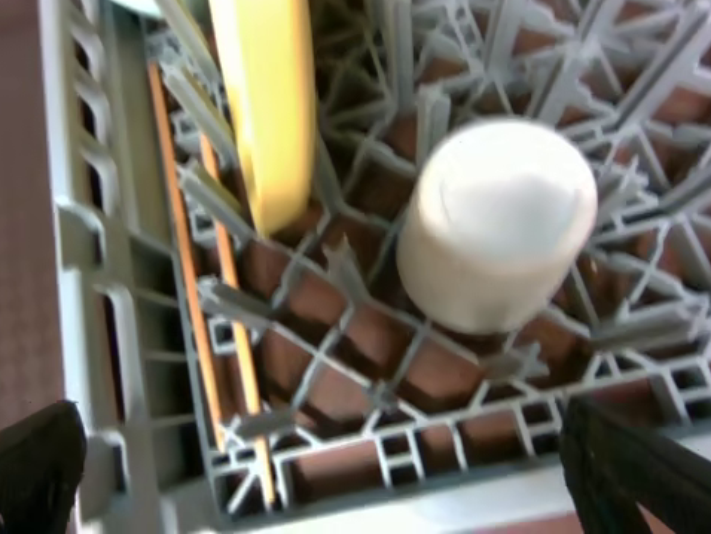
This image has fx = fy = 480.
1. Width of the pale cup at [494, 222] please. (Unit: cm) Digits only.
5.8
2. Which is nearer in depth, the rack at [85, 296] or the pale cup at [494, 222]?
pale cup
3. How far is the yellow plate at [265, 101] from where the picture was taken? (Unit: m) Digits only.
0.133
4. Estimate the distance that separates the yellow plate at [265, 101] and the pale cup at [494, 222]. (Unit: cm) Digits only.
8.2
